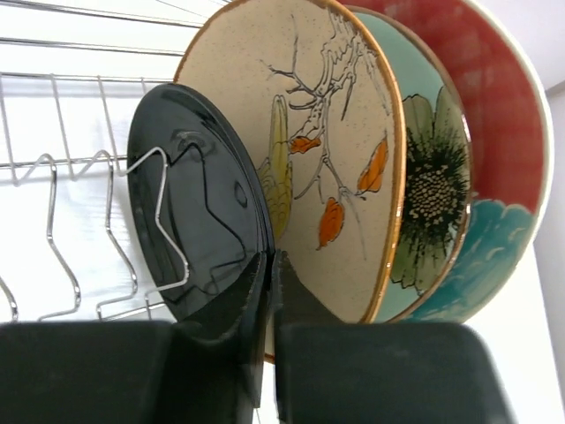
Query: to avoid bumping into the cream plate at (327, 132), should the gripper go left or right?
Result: left
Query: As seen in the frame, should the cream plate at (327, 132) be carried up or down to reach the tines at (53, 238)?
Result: down
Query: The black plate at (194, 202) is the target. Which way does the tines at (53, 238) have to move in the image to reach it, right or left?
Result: right
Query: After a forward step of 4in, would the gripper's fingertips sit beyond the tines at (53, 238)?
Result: yep
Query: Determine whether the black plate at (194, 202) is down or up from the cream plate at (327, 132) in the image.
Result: down
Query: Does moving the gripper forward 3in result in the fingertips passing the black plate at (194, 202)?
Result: yep
